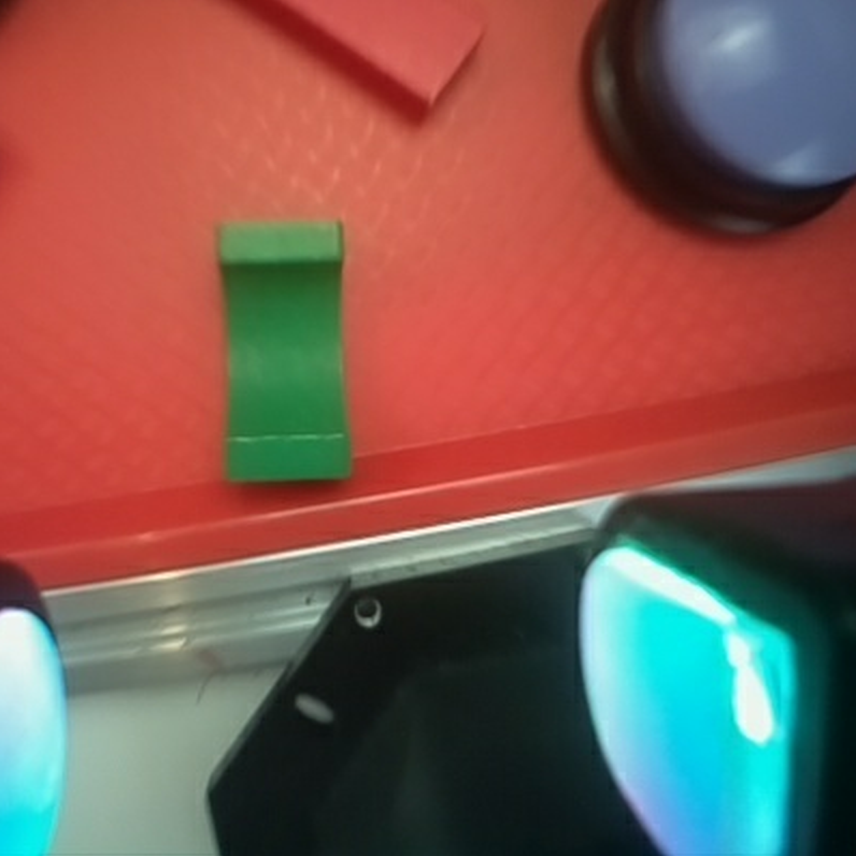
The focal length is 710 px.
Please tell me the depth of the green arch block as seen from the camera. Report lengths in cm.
17.9 cm.
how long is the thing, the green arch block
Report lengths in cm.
6.2 cm.
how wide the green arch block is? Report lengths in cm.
2.9 cm.
